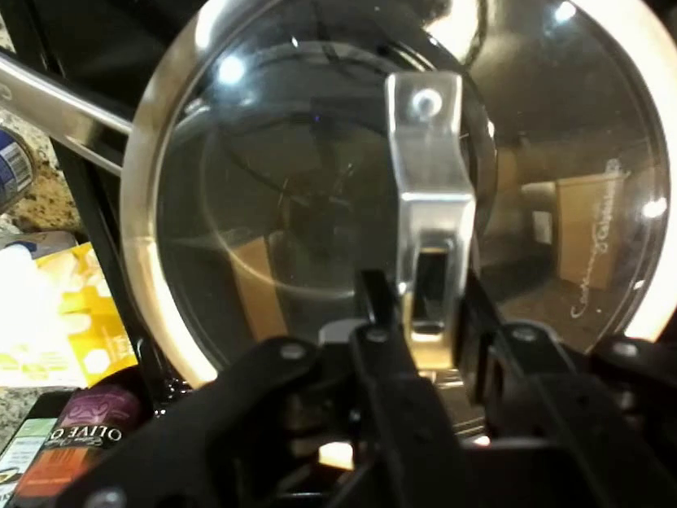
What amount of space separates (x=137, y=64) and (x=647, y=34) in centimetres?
29.6

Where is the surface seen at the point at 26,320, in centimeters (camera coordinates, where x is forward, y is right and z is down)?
(46.0, -24.6, 5.2)

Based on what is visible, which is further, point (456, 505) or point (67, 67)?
point (67, 67)

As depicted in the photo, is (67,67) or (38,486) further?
(38,486)

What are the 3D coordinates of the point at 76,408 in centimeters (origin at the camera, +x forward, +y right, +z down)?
(49.3, -22.1, 13.0)

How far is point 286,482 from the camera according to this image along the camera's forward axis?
0.118 m

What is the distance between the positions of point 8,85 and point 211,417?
231 millimetres

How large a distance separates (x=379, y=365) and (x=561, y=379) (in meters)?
0.032

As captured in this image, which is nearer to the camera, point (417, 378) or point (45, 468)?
point (417, 378)

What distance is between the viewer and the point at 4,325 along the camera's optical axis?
465 mm

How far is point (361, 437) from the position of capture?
10.8cm

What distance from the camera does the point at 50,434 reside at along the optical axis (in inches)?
18.68

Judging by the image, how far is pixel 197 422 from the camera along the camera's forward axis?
98mm

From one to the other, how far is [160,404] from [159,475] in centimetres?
43.4

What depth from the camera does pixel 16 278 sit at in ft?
1.451

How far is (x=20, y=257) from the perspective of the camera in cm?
43.4

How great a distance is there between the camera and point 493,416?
0.133m
